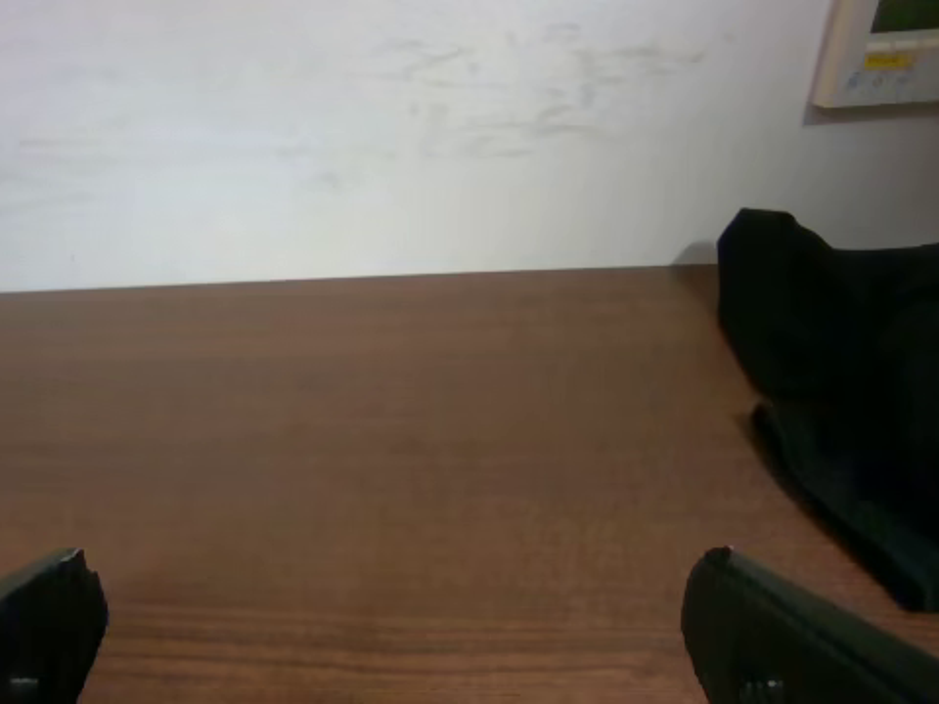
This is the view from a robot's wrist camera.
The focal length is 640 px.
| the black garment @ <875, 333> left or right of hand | right |
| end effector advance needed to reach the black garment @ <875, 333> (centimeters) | 26.8 |
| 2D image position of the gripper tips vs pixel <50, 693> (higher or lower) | higher |
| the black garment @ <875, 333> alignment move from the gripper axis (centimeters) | 28.2 right, 7.3 down |
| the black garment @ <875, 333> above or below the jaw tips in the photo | above |
